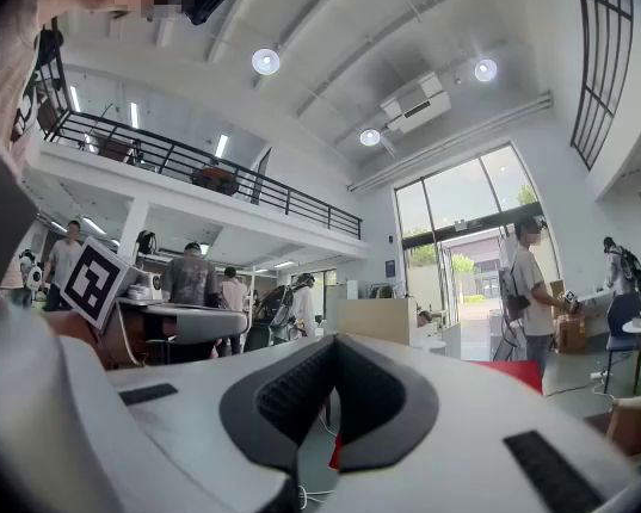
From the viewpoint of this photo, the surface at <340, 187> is 4702 millimetres away.
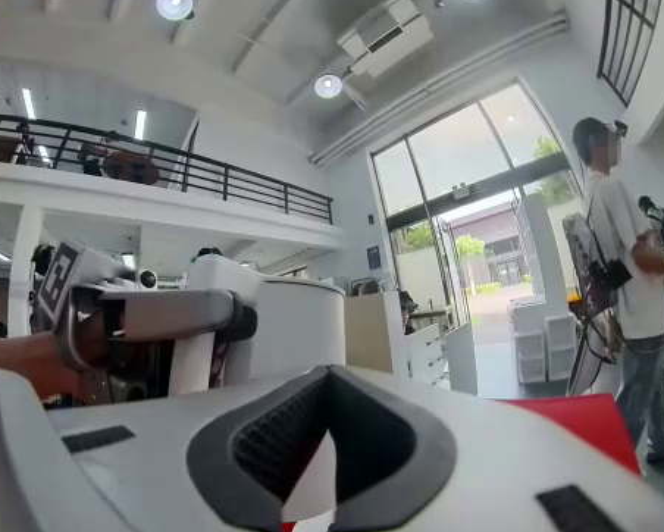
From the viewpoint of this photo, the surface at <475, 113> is 2763 millimetres away.
